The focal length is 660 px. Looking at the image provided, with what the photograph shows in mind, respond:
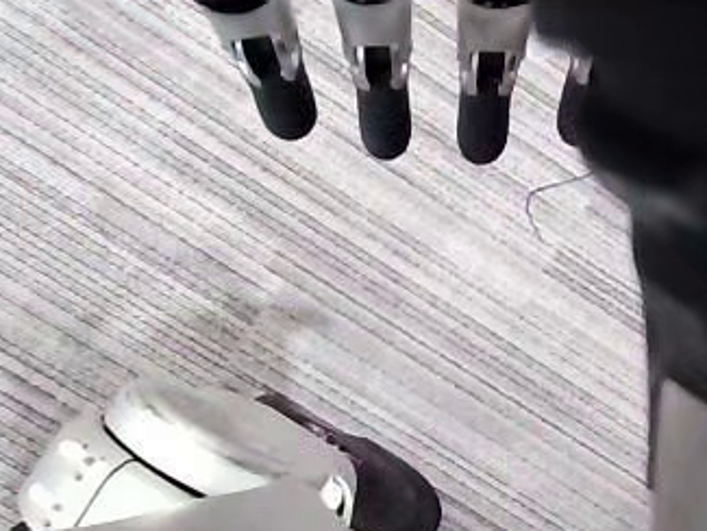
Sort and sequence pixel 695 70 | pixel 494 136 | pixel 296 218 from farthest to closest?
pixel 296 218, pixel 494 136, pixel 695 70

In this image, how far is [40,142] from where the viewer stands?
594 millimetres

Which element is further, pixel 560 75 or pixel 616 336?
pixel 560 75

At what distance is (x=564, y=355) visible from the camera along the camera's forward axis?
56.9cm

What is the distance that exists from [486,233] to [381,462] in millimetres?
221

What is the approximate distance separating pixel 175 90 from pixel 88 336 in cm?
21.9

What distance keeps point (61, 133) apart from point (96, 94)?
0.142 feet

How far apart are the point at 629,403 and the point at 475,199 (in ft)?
0.768

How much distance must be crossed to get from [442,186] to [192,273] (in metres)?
0.228

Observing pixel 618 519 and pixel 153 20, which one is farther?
pixel 153 20

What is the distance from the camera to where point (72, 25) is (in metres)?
0.612

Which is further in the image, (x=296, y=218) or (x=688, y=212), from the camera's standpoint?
(x=296, y=218)

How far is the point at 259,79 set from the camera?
6.68 inches

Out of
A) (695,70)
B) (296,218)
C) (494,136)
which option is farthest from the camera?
(296,218)

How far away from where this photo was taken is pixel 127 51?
2.000 feet

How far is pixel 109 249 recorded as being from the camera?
579 millimetres

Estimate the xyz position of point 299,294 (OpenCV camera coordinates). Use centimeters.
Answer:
(-4.4, 2.6, 57.4)

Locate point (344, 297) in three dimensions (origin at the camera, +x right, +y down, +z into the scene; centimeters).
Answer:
(-0.6, 2.8, 57.4)

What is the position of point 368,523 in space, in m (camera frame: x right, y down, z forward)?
(0.013, 0.207, 0.523)

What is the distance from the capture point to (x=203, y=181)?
0.591 m

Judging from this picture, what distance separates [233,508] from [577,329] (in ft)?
1.376

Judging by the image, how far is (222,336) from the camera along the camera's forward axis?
56.7 cm

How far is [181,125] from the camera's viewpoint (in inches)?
23.61
